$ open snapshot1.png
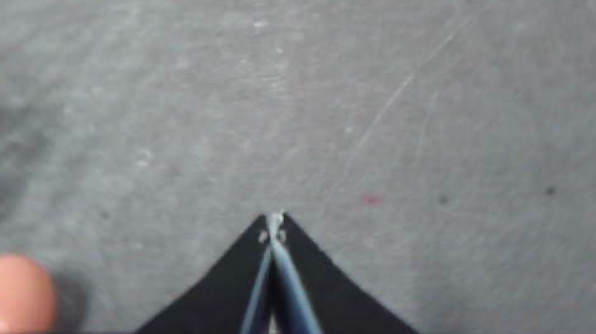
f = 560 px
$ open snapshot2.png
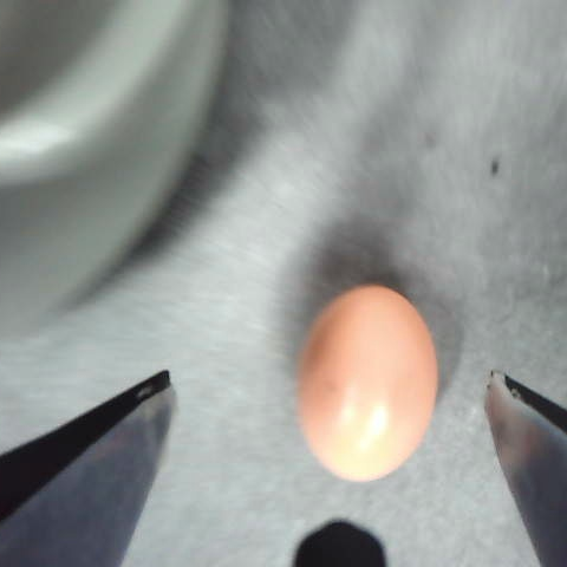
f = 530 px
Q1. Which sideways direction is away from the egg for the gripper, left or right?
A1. left

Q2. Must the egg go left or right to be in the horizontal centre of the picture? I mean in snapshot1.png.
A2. right

